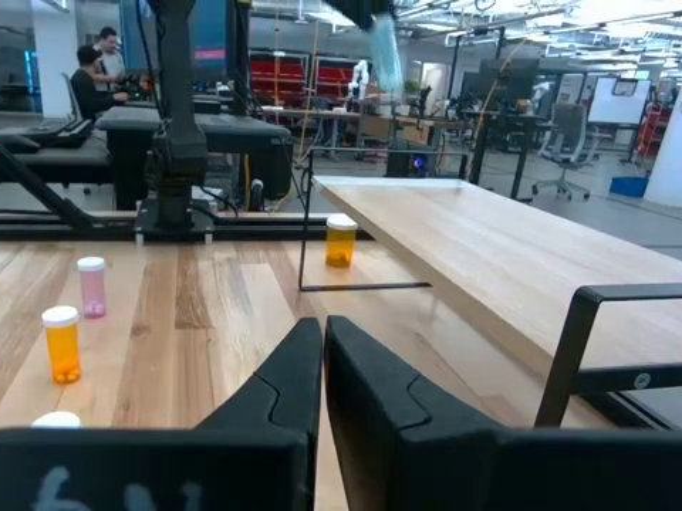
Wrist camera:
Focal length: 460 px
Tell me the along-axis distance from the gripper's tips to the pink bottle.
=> I'd say 344 millimeters.
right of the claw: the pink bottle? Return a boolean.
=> False
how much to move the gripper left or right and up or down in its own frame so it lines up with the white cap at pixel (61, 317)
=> Move the gripper 186 millimeters left and 117 millimeters down.
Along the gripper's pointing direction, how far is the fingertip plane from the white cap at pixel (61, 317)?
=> 230 millimeters ahead.
